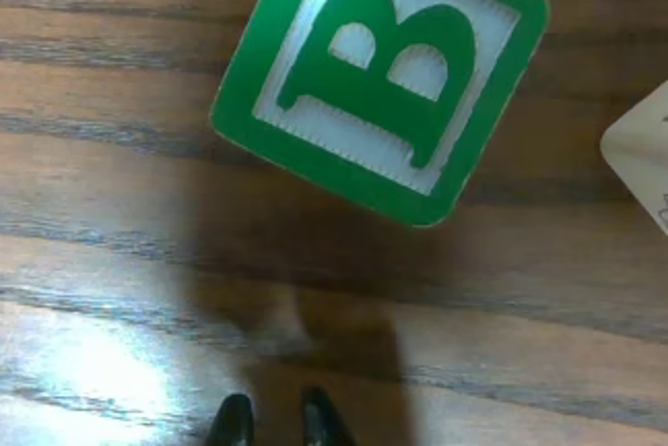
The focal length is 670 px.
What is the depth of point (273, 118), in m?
0.08
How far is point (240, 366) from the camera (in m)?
0.11
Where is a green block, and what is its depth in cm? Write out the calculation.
Position in the image: (394, 29)
Endpoints: (258, 3), (498, 118)
Size in pixels = √((498 − 258)² + (118 − 3)²) = 266 px
Actual size ≈ 3.0 cm
Distance = focal length × actual size ÷ size in pixels = 670 × 3.0 ÷ 266 = 7.6 cm
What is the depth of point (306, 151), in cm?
7.7
